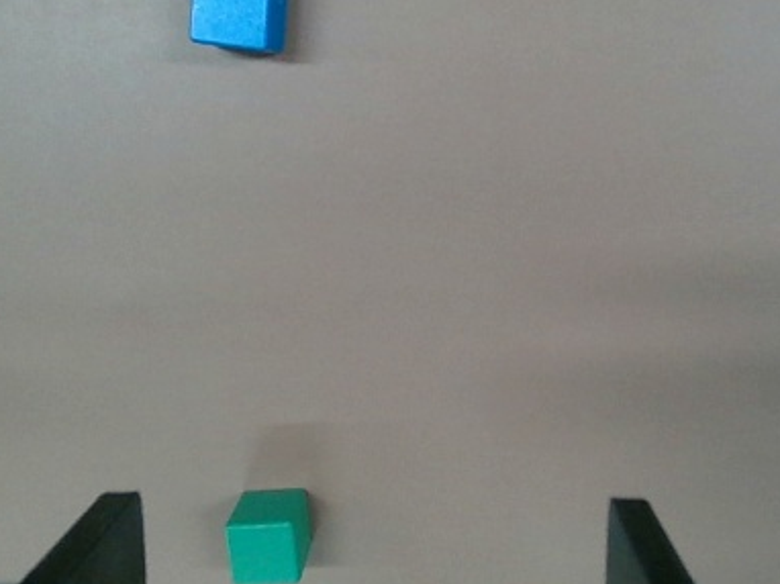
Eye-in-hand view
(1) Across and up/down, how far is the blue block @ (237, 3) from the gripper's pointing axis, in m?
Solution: 0.108 meters to the left, 0.161 meters up
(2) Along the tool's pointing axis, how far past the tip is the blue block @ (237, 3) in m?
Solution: 0.344 meters
